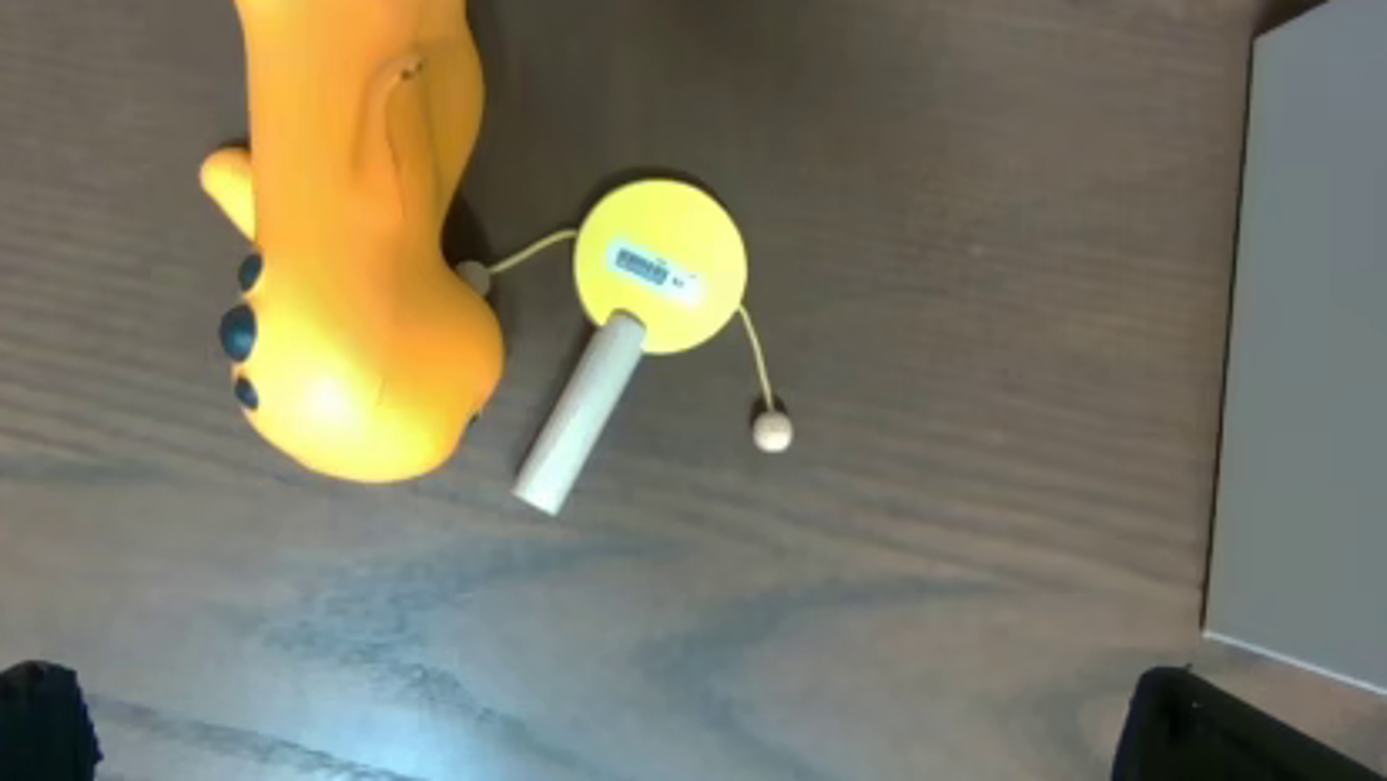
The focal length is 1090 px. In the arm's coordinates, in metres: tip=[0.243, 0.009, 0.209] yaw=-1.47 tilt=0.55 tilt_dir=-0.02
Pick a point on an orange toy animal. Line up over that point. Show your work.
Orange toy animal: at (360, 333)
Spot straight below the gripper: (524, 526)
Offset right in the image ~ -0.039 m
Offset up in the image ~ 0.049 m
Image right, in the arm's axes = (cos(yaw), sin(yaw)) = (cos(-1.47), sin(-1.47)) = (0.101, -0.995)
Image up, in the arm's axes = (-sin(yaw), cos(yaw)) = (0.995, 0.101)
Move = offset right * image right + offset up * image up = -0.039 * (0.101, -0.995) + 0.049 * (0.995, 0.101) = (0.045, 0.044) m
Goal = tip + move = (0.243, 0.009) + (0.045, 0.044) = (0.288, 0.053) m
Length of the move = sqrt(0.045**2 + 0.044**2) = 0.063 m
Lined up already (within 0.02 m)? 0.063 >= 0.02, so no
